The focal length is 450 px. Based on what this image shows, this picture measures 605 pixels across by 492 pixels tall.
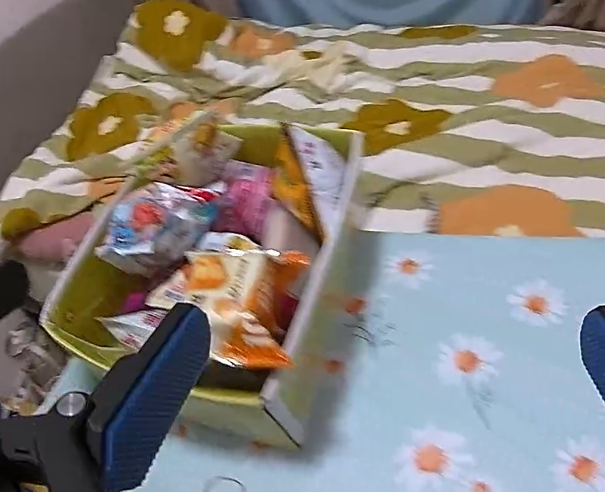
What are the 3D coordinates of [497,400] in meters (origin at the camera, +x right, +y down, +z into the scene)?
(0.166, 0.144, 0.352)

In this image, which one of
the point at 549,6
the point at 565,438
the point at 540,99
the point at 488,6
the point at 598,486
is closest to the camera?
the point at 598,486

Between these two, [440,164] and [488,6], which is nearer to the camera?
[440,164]

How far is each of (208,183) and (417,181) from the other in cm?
48.1

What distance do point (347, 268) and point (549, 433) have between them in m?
0.253

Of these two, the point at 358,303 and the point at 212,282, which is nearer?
the point at 212,282

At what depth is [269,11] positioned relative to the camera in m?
1.604

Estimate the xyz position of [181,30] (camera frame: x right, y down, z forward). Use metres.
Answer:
(-0.385, -0.613, 1.171)

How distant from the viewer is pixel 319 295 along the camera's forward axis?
0.353m

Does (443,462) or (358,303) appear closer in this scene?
(443,462)

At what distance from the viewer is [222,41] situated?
1207 millimetres

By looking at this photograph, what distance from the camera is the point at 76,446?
0.228ft

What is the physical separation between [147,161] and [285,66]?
83.8 centimetres

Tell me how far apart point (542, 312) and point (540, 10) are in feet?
4.558

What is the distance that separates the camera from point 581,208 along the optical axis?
66.9 centimetres

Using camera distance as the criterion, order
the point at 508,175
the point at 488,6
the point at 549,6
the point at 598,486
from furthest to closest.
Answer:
the point at 488,6
the point at 549,6
the point at 508,175
the point at 598,486

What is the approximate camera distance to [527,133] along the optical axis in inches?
32.11

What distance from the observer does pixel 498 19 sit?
53.90 inches

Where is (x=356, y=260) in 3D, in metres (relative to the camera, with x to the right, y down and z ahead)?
(0.060, 0.017, 0.496)

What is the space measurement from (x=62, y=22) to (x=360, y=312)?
1422 millimetres

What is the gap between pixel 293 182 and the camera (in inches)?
16.43

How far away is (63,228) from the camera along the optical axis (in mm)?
910

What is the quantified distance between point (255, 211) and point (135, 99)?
91.5cm
